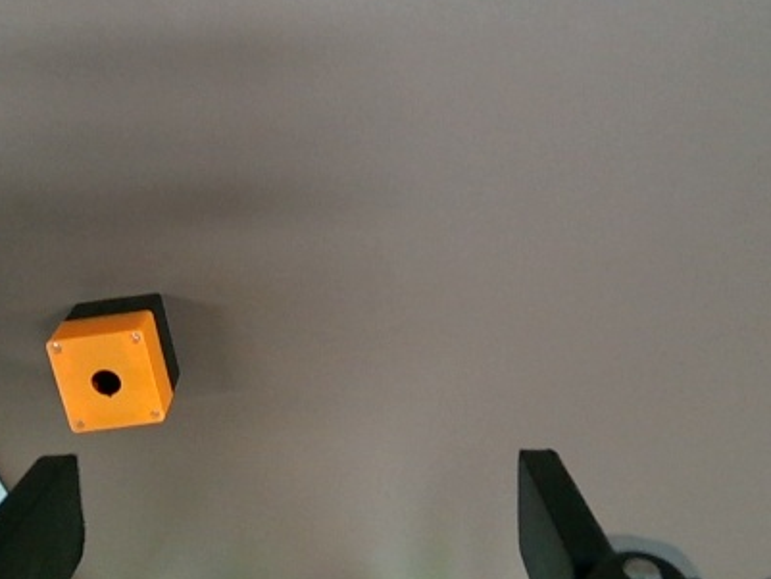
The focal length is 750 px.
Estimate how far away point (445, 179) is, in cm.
56.7
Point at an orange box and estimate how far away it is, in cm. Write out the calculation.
Pixel: (110, 349)
Edge pixels: (102, 300), (123, 425)
Size in pixels = √((123 − 102)² + (425 − 300)²) = 127 px
Physical size ≈ 9.8 cm
Distance from the camera = focal length × physical size ÷ size in pixels = 750 × 9.8 ÷ 127 = 57.9 cm
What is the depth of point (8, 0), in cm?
52.2
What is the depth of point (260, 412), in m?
0.629
